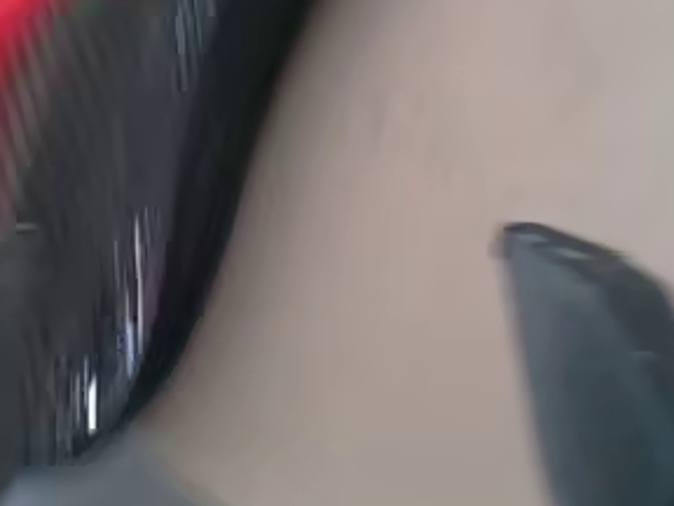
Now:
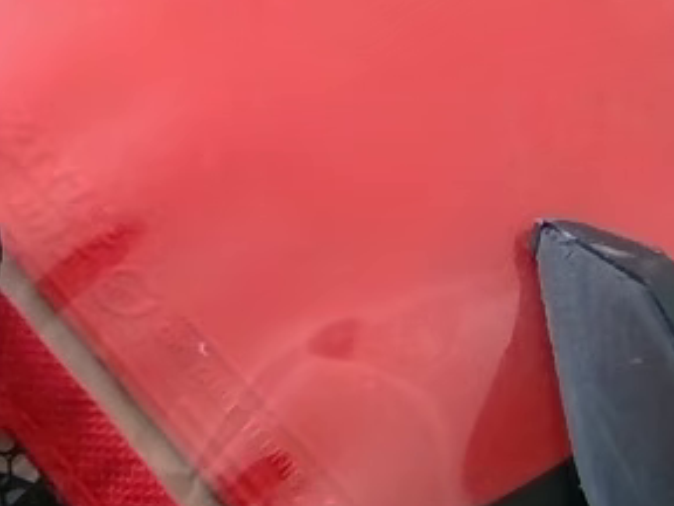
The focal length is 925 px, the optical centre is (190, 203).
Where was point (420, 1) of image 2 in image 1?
out of view
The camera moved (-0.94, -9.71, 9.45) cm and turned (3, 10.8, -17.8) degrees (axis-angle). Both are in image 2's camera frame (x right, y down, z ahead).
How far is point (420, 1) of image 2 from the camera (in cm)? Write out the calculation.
Match in image 1: out of view, so can't triangulate
Depth by eye ≈ 14.6 cm
